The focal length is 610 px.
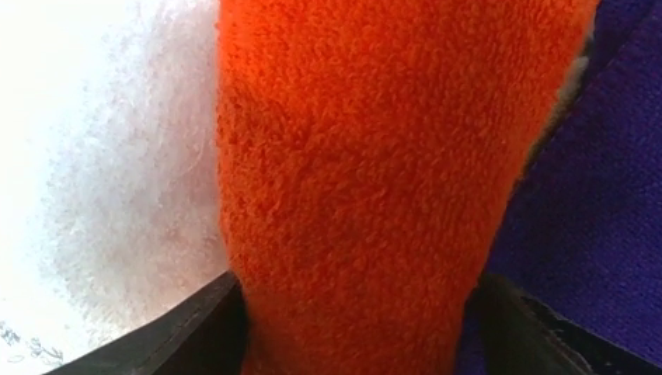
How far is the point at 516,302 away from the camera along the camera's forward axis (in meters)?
0.117

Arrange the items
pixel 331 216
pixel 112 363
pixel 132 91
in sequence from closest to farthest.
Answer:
pixel 112 363 < pixel 331 216 < pixel 132 91

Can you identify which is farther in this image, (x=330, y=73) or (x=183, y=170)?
(x=183, y=170)

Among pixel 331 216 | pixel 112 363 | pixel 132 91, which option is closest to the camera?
pixel 112 363

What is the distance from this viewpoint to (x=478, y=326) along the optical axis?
0.140 meters

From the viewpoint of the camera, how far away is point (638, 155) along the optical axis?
0.112m

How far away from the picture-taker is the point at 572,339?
9.6 cm

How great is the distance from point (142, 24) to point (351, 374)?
8.5 cm

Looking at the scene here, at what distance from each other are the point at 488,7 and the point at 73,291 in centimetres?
11.1

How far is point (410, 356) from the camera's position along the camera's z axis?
0.395 ft

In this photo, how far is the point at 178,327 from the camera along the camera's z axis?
0.347 ft

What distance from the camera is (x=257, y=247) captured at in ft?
0.393

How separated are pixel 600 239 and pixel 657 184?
0.015 metres

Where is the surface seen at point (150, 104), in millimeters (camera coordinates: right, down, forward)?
(-39, -18, 134)

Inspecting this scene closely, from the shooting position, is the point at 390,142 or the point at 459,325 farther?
the point at 459,325

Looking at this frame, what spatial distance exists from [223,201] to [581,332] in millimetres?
73

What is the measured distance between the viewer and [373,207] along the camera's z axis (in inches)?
4.32

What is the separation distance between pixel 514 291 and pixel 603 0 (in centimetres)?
6.4

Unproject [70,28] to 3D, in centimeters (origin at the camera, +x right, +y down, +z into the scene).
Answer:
(-5.8, -3.5, 14.0)

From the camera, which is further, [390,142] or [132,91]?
[132,91]

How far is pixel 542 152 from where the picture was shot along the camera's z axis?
0.129 m

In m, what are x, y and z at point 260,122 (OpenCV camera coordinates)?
(-0.013, -0.012, 0.113)
